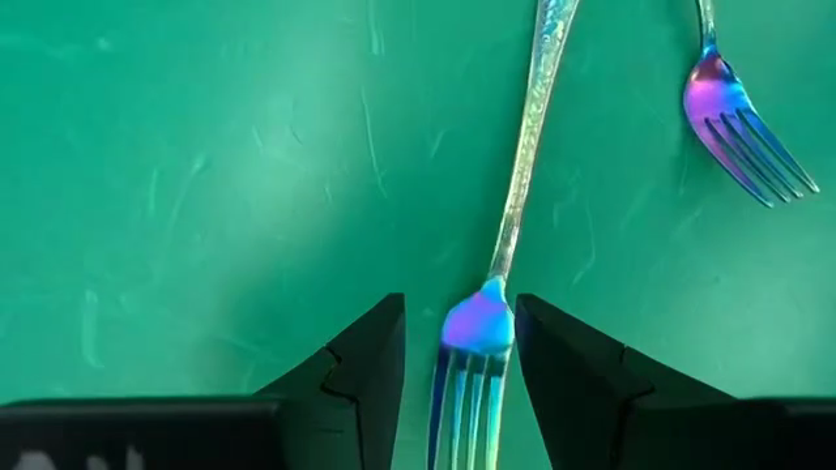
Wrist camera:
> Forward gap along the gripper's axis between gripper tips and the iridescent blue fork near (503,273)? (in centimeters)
around 3.6 centimeters
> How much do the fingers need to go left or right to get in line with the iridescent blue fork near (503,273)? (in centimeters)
1.8 centimeters to the right
